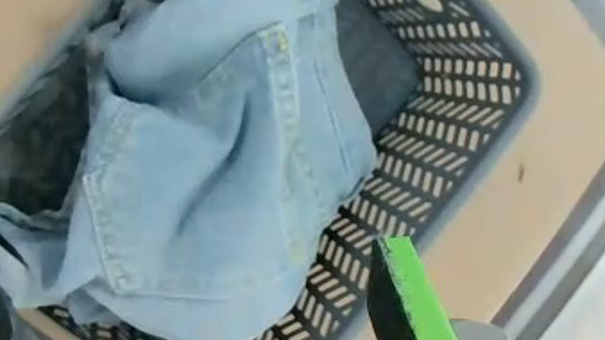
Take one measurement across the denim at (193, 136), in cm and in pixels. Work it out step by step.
True size ≈ 15.7 cm
Edge pixels: (88, 70), (328, 223)
Apparent size = √((328 − 88)² + (223 − 70)²) = 285 px
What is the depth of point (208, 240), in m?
0.30
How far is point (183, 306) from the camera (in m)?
0.31
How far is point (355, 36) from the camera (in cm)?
45.4
